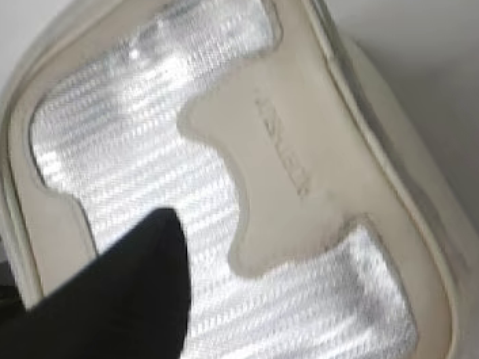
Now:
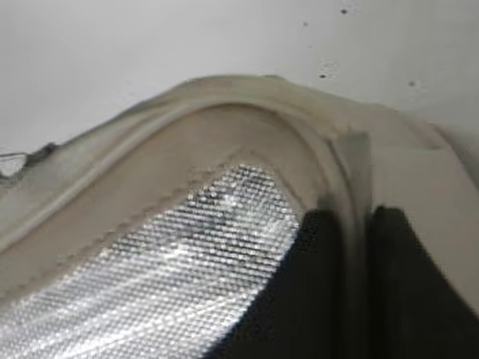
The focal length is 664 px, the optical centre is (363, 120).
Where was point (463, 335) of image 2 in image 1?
on the gripper
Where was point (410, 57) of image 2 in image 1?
out of view
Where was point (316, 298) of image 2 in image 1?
on the gripper
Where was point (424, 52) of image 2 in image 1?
out of view
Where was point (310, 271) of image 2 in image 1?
on the gripper
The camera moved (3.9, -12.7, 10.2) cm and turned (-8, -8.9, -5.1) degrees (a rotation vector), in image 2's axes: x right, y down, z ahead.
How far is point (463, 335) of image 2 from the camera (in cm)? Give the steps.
Match in image 1: it moves with the camera, so can't triangulate
Depth by eye ≈ 7.8 cm
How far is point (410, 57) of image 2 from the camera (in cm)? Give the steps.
Match in image 1: out of view, so can't triangulate
Depth by eye ≈ 26.9 cm
